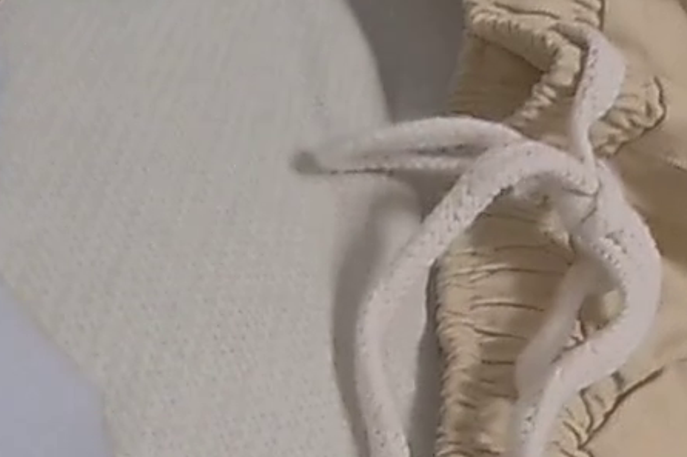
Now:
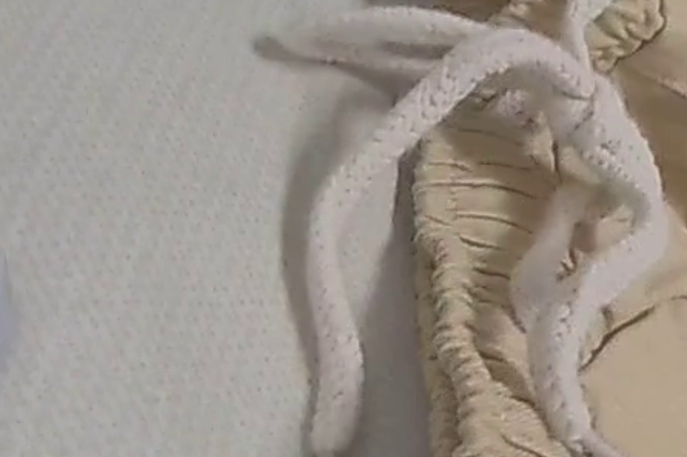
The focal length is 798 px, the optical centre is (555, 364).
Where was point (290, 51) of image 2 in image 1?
[325, 166]
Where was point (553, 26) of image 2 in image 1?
[561, 129]
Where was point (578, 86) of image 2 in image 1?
[584, 185]
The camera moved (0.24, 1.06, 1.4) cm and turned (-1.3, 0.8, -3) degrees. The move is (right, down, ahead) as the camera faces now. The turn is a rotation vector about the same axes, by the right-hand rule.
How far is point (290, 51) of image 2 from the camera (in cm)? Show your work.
In image 1: (325, 166)
Lens distortion: too large to triangulate
Depth by eye ≈ 13.0 cm
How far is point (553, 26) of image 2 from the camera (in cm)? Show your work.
In image 1: (561, 129)
Lens distortion: too large to triangulate
Depth by eye ≈ 12.5 cm
